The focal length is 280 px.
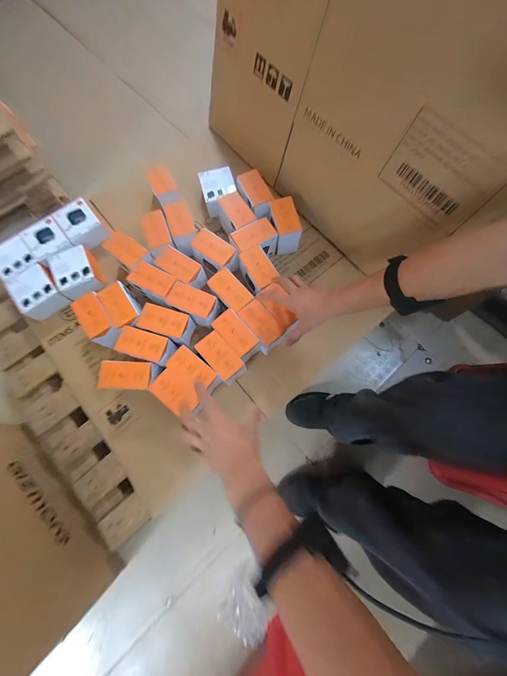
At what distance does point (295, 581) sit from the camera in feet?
0.81

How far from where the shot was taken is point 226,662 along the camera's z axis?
778 mm

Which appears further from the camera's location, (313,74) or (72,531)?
(313,74)

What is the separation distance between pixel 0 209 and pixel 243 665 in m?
1.60

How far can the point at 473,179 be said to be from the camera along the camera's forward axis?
0.51m

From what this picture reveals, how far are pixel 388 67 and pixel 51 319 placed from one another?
1.28 metres

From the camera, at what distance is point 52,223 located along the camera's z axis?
0.80 metres

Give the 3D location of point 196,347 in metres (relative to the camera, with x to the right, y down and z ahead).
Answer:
(-0.133, 0.022, 0.648)

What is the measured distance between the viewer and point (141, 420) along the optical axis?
2.332 feet

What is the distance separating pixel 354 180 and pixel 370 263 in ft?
0.70

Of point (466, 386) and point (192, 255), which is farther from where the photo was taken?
point (192, 255)

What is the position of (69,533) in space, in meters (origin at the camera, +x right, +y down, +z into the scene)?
(-0.450, 0.480, 0.676)

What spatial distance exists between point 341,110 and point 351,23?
36.9 cm

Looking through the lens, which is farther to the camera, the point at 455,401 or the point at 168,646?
the point at 168,646

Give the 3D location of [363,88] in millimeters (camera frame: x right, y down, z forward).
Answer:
(377, -856, 946)

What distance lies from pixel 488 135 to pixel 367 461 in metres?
0.76

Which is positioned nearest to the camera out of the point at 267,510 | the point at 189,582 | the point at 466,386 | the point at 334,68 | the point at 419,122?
the point at 267,510

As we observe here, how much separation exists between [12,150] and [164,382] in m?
0.89

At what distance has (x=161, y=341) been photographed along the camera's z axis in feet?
2.13

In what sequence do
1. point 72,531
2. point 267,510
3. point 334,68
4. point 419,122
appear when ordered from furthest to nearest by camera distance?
point 334,68
point 72,531
point 419,122
point 267,510

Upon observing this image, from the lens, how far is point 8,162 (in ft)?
2.81

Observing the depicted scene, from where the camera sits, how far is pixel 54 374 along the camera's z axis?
76.3 centimetres

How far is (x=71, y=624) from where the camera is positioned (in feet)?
1.76
